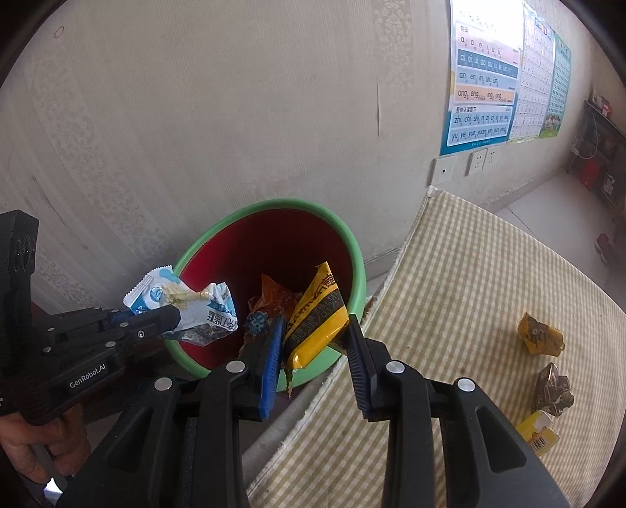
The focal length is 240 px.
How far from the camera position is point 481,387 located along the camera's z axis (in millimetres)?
176

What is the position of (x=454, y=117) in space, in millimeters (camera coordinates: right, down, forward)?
(338, -350, 423)

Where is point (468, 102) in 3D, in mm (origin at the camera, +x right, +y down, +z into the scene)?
(380, -394, 396)

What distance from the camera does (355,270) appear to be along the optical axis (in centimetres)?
24.0

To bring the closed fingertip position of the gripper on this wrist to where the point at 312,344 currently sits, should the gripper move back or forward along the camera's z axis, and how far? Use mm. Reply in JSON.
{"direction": "back", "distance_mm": 33}

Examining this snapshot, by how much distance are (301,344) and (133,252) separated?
0.438 meters

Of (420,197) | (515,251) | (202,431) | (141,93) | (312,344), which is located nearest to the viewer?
(202,431)

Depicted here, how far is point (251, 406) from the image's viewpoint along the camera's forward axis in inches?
2.45

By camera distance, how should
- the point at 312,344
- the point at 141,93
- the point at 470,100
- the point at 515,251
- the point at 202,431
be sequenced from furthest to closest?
the point at 470,100
the point at 515,251
the point at 141,93
the point at 312,344
the point at 202,431

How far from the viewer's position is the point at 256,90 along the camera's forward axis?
0.884 feet

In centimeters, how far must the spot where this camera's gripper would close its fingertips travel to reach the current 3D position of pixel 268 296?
27.4

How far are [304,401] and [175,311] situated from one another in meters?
0.143

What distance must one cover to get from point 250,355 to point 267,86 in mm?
344

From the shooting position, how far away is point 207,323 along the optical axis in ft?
0.557

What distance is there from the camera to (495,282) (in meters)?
0.238

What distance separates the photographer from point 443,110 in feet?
1.311

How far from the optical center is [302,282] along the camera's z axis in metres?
0.437

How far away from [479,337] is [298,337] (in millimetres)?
220

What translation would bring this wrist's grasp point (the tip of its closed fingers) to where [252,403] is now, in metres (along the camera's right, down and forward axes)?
(-0.020, 0.007, -0.066)

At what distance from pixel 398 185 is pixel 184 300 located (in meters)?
0.521

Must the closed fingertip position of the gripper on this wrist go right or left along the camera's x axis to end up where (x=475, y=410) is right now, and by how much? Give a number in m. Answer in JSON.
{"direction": "right", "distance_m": 0.046}

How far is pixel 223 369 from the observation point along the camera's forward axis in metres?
0.073

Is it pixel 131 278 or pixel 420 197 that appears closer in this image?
pixel 131 278

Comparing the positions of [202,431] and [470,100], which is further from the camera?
[470,100]

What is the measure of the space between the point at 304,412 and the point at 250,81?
40.5cm

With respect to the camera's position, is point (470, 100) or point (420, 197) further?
point (420, 197)

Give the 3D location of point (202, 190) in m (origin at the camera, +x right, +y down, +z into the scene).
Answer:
(-0.182, -0.120, 0.355)
